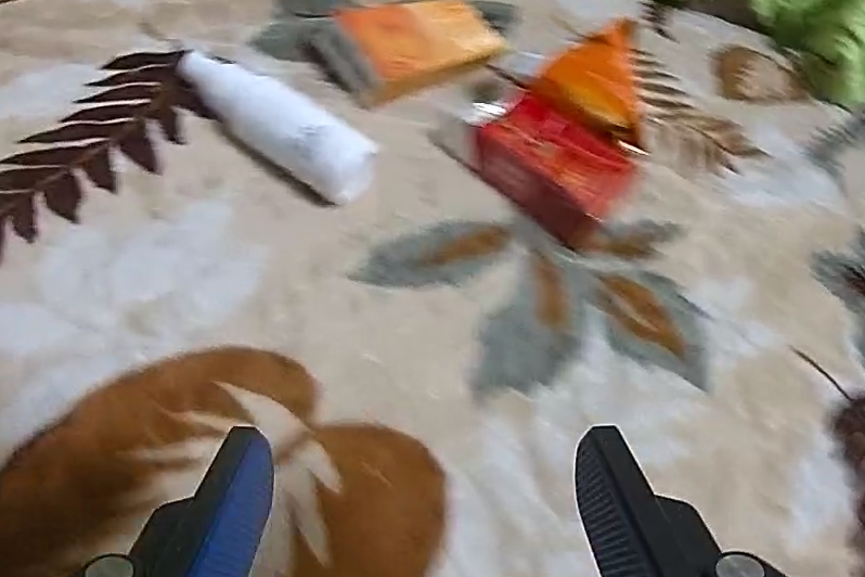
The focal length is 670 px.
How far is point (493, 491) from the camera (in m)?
0.206
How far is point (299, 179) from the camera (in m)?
0.274
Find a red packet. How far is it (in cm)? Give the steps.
Position in the image: (564, 175)
Edges: (492, 119), (610, 210)
Size in the image = √((610 − 492)² + (210 − 119)²) = 149 px
Physical size ≈ 7.0 cm
Depth = focal length × physical size ÷ size in the image = 670 × 7.0 ÷ 149 = 31.5 cm
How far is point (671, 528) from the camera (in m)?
0.088
